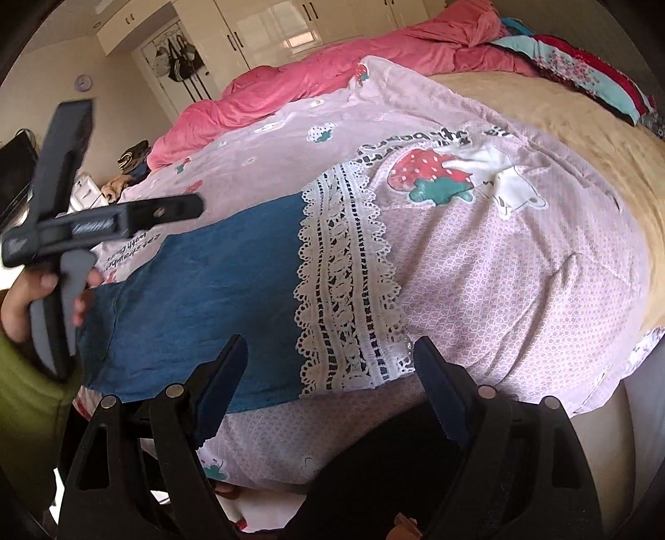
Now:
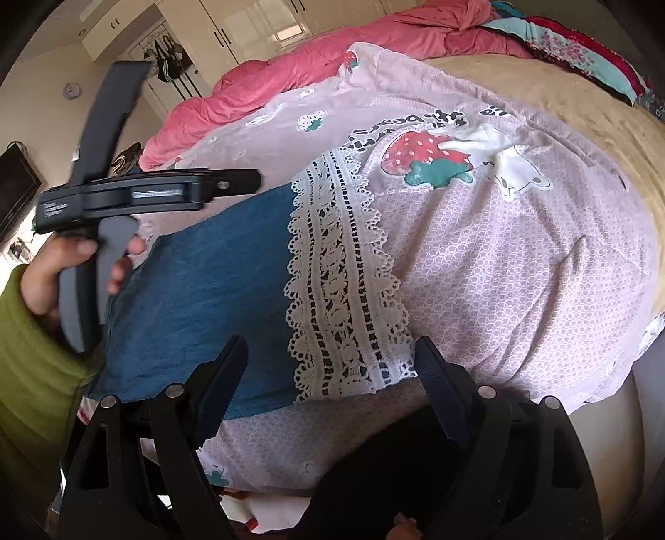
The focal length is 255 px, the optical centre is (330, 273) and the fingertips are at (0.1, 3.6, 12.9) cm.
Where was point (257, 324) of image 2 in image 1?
[267, 322]
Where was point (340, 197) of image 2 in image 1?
[348, 210]
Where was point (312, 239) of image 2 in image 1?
[321, 246]
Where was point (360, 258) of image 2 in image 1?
[365, 265]
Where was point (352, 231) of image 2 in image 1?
[359, 241]
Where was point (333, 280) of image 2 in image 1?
[340, 285]
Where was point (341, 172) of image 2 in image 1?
[351, 185]
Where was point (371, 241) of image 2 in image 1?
[376, 250]
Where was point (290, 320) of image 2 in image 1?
[298, 320]
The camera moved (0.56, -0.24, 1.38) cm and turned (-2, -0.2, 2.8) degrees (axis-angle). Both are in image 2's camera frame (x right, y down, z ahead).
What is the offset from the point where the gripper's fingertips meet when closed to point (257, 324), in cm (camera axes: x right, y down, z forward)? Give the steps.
In image 1: (267, 322)
Lens distortion: too large to triangulate
Depth: about 16.1 cm
Right of the camera: about -4.8 cm
Down from the camera: about 3.4 cm
Offset = (right, down, depth) - fingertips = (-4.8, 3.4, 16.1) - (0.1, 3.6, 12.9) = (-4.9, -0.2, 3.2) cm
Would the fingertips close on that exact spot? no
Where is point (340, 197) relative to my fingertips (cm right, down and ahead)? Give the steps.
In image 1: (348, 210)
Lens distortion: small
Without the rotation = (348, 210) rotated by (2, 0.2, -2.8) degrees = (346, 200)
Disparity in x = 346 - 340 = 6 px, too small to triangulate
Depth: about 18.1 cm
Right of the camera = (x - centre x) * depth / focal length = (340 - 330) * 18.1 / 255 = 0.7 cm
Down from the camera = (y - centre y) * depth / focal length = (197 - 273) * 18.1 / 255 = -5.4 cm
Offset = (right, down, depth) - fingertips = (0.7, -5.4, 18.1) - (0.1, 3.6, 12.9) = (0.6, -9.0, 5.2) cm
Would the fingertips close on that exact spot? no
